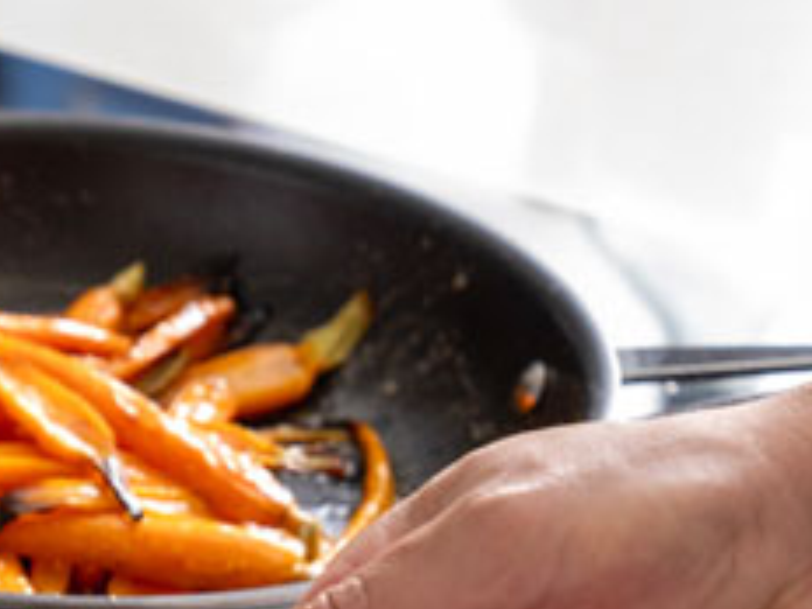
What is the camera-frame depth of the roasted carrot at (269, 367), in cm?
141.0
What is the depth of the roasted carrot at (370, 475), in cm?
138.1
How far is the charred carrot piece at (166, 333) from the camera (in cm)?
141.8
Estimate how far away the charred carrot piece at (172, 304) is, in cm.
143.7
